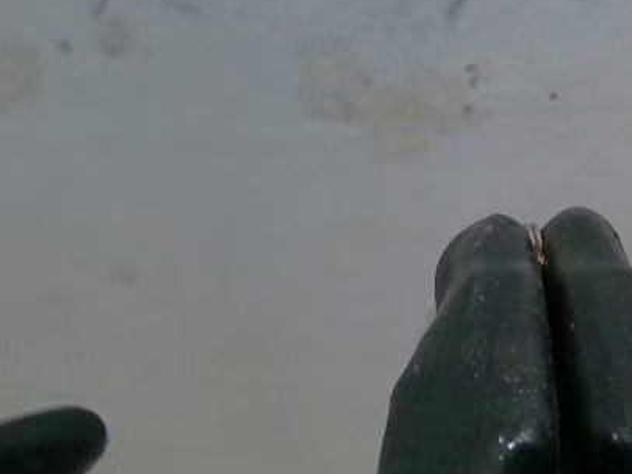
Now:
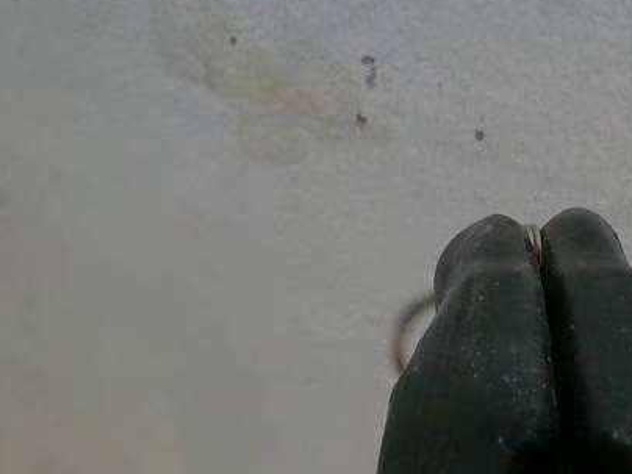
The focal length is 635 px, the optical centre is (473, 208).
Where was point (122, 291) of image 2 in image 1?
[258, 320]
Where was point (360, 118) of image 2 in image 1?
[467, 108]
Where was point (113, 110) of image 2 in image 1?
[261, 161]
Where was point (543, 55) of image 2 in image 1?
[586, 35]
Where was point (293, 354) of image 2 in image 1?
[422, 314]
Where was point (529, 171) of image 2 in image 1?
[588, 108]
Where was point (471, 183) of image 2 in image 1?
[551, 129]
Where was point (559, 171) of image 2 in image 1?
[607, 102]
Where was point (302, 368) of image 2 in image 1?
[431, 324]
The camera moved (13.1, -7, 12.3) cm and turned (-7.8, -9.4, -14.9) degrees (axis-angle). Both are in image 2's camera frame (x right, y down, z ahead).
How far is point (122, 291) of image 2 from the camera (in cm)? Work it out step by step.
Same point in image 1: (258, 320)
Lens distortion: small
Without the rotation = (258, 320) rotated by (7.8, 9.4, 14.9) degrees = (360, 188)
Disparity in x = 360 − 122 = 238 px
Pixels from centre = 360 − 473 = -113 px
Depth = (focal length × move right − pixels from centre × move ahead) / disparity = (635 × 13.1 − (-113) × 12.3) / 238 = (8318.5 − (-1389.9)) / 238 = 9708.4 / 238 = 40.8 cm
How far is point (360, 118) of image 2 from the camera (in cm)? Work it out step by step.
Same point in image 1: (467, 108)
Lens distortion: small
Without the rotation = (467, 108) rotated by (7.8, 9.4, 14.9) degrees = (611, 31)
Disparity in x = 611 − 360 = 251 px
Pixels from centre = 611 − 473 = 138 px
Depth = (focal length × move right − pixels from centre × move ahead) / disparity = (635 × 13.1 − 138 × 12.3) / 251 = (8318.5 − 1697.4) / 251 = 6621.1 / 251 = 26.4 cm
